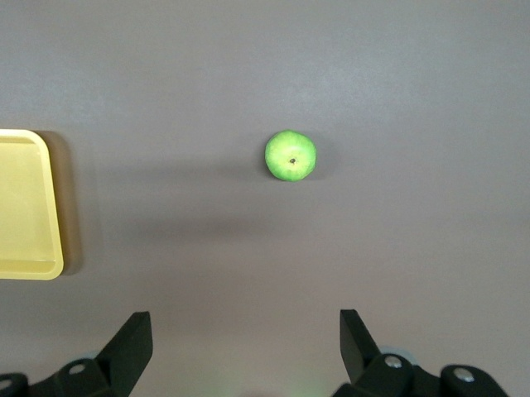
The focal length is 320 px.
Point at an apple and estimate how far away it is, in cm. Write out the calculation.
Position in the image: (290, 154)
Edges: (265, 155), (316, 155)
Size in the image = 316 - 265 = 51 px
Actual size ≈ 7.5 cm
Distance from the camera = focal length × actual size / size in the image = 320 × 7.5 / 51 = 47.1 cm
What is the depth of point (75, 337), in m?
0.628
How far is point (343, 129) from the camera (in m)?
0.511
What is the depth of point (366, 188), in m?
0.531
